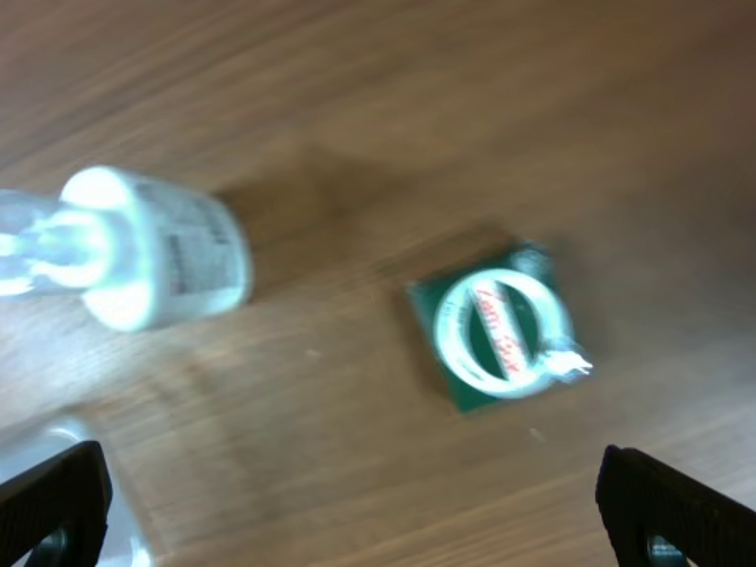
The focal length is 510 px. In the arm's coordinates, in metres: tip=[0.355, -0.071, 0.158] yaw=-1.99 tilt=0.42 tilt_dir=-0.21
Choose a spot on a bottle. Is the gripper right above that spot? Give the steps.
Bottle: pixel (136, 244)
Spot straight below the gripper: (398, 344)
Gap right in the image ≈ -0.086 m
Gap up in the image ≈ 0.046 m
Image right, in the arm's axes = (cos(yaw), sin(yaw)) = (cos(-1.99), sin(-1.99)) = (-0.407, -0.913)
Image up, in the arm's axes = (-sin(yaw), cos(yaw)) = (0.913, -0.407)
Move = gap right · image right + gap up · image up = -0.086 · (-0.407, -0.913) + 0.046 · (0.913, -0.407) = (0.077, 0.060) m
New position = tip + move = (0.355, -0.071) + (0.077, 0.060) = (0.432, -0.011) m
Length of the move = √(0.077² + 0.060²) = 0.098 m
Lined up (within 0.02 m)? 0.098 ≥ 0.02, so no
